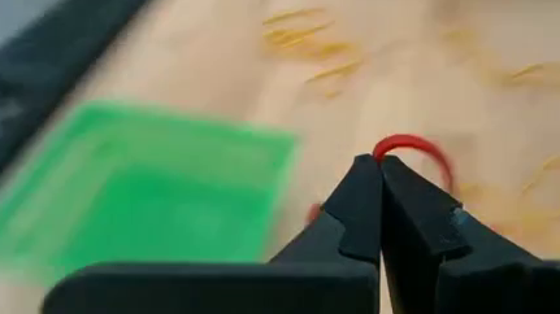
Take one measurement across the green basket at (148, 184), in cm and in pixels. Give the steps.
True span ≈ 15.5 cm
Opposite edges: (14, 180), (272, 225)
Span in the image = √((272 − 14)² + (225 − 180)²) = 262 px
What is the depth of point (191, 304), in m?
0.04
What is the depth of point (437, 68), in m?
0.40
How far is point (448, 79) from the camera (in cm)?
39.3
